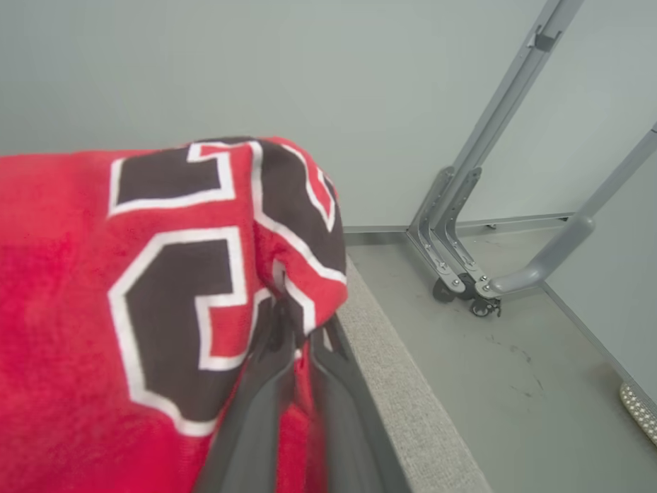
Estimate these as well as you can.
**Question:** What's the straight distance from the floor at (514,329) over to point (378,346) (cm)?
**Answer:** 69.9

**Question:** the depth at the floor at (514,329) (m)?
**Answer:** 0.800

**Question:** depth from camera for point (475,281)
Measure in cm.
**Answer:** 78.4

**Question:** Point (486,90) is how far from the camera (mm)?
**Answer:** 674

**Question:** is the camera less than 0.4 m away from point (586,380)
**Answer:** No.

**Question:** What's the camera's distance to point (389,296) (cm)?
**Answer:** 76.3

